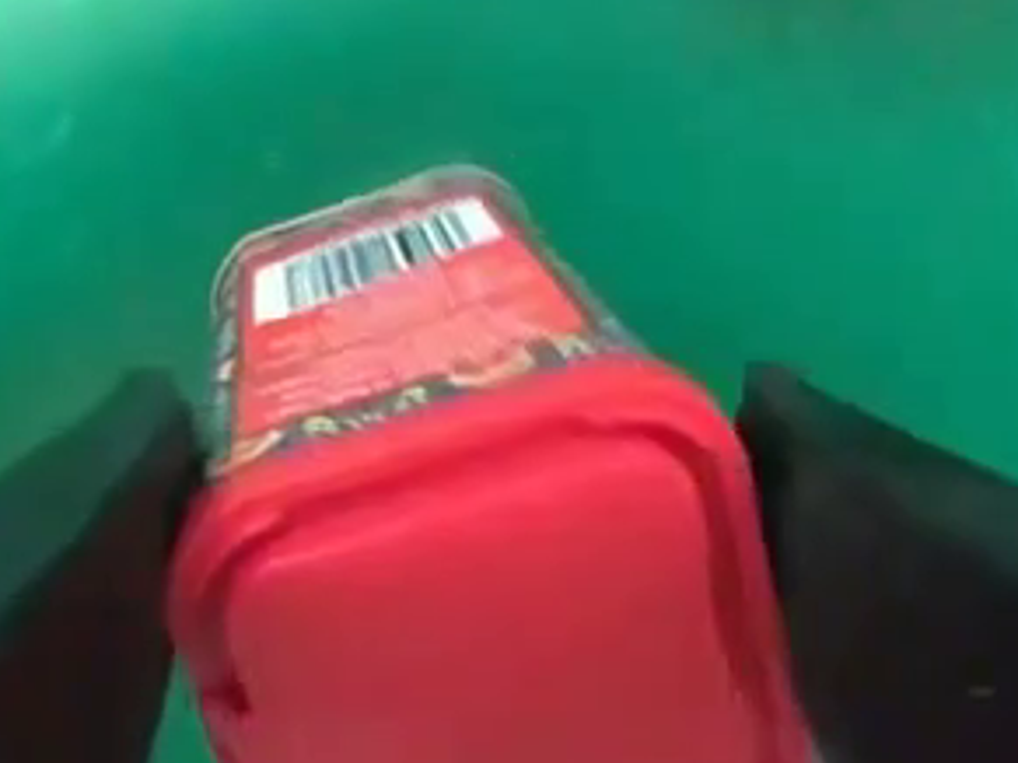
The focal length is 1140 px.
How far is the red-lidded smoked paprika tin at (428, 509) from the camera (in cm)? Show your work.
Actual size ~ 4.3 cm
Opposite edges: (197, 509), (753, 509)
Size in pixels = 753 - 197 = 556 px
Depth = focal length * actual size / size in pixels = 1140 * 4.3 / 556 = 8.8 cm
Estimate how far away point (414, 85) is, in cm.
16.9
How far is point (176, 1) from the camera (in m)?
0.16
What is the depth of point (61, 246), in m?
0.17
